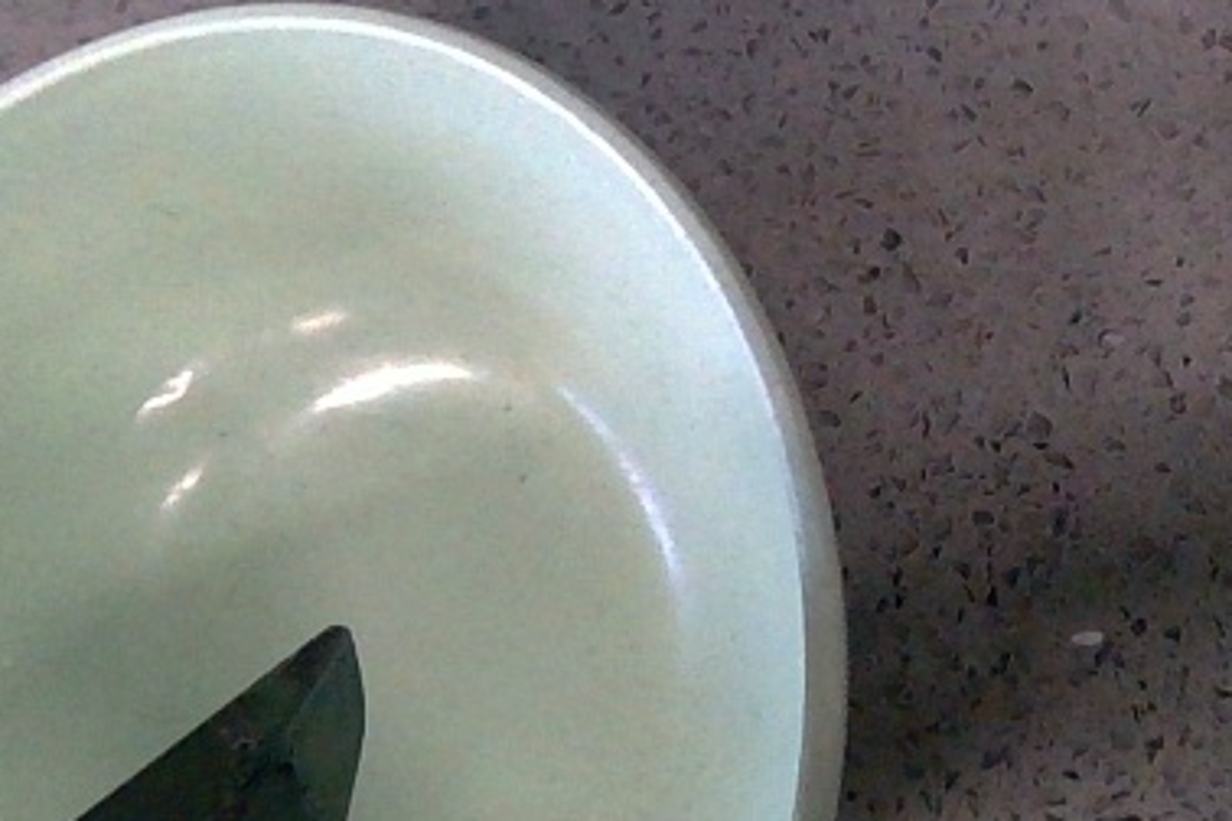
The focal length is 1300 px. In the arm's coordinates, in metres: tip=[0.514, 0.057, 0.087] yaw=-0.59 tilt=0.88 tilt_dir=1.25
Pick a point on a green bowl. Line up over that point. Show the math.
Green bowl: at (278, 324)
Going straight down, the gripper lands at: (862, 665)
Offset right in the image ≈ -0.076 m
Offset up in the image ≈ 0.043 m
Image right, in the arm's axes = (cos(yaw), sin(yaw)) = (cos(-0.59), sin(-0.59)) = (0.831, -0.556)
Image up, in the arm's axes = (-sin(yaw), cos(yaw)) = (0.556, 0.831)
Move = offset right * image right + offset up * image up = -0.076 * (0.831, -0.556) + 0.043 * (0.556, 0.831) = (-0.039, 0.078) m
New position = tip + move = (0.514, 0.057) + (-0.039, 0.078) = (0.475, 0.135) m
Distance to move = sqrt((-0.039)^2 + 0.078^2) = 0.087 m
Lined up to begin with (within 0.02 m)? 0.087 >= 0.02, so no
